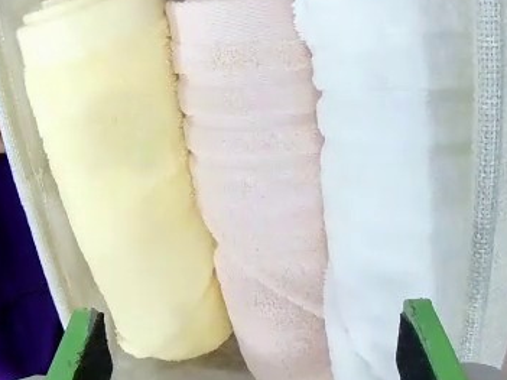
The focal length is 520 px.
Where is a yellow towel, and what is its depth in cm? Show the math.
Position in the image: (124, 171)
Edges: (55, 179), (188, 152)
Apparent span = √((188 − 55)² + (179 − 152)²) = 136 px
Physical span ≈ 6.7 cm
Depth = focal length × physical span ÷ apparent span = 520 × 6.7 ÷ 136 = 25.6 cm
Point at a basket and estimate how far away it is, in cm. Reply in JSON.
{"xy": [499, 78], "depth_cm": 11.7}
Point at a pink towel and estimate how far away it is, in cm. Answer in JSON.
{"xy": [249, 165], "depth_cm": 22.9}
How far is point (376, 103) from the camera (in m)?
0.177
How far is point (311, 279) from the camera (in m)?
0.236
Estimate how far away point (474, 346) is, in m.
0.147
